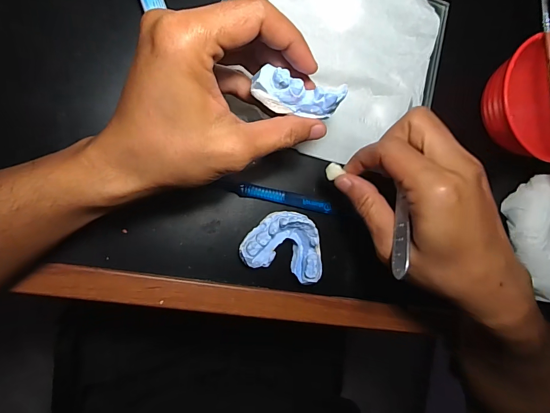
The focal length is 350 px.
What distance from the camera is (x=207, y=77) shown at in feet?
0.57

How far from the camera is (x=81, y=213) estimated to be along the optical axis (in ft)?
0.64

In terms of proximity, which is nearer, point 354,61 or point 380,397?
point 354,61

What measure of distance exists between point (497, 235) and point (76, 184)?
247mm

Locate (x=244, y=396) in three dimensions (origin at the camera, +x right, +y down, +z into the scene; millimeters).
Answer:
(-50, 308, 565)

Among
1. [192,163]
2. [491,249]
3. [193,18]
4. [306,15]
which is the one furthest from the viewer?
[306,15]

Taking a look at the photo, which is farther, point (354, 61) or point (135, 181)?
point (354, 61)

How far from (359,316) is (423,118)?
0.18 metres

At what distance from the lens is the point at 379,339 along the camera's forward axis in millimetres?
1110

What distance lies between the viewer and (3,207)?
0.18 metres

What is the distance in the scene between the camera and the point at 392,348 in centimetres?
110.7

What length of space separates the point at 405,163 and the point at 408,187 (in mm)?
15

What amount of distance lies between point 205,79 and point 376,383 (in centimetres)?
117.8

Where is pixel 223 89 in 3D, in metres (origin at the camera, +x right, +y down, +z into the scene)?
(-0.034, -0.077, 0.230)

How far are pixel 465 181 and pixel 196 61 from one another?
0.16 metres

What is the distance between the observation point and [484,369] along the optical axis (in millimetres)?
294

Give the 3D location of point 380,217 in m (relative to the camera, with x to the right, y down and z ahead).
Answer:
(0.073, 0.008, 0.240)

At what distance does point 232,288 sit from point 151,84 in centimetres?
17.3

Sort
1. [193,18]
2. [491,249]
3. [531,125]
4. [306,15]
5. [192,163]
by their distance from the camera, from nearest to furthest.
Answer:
[193,18], [192,163], [491,249], [306,15], [531,125]

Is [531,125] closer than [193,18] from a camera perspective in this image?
No

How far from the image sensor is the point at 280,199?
0.955ft

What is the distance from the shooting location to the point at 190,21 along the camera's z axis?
16.2 cm

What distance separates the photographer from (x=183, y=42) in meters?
0.16
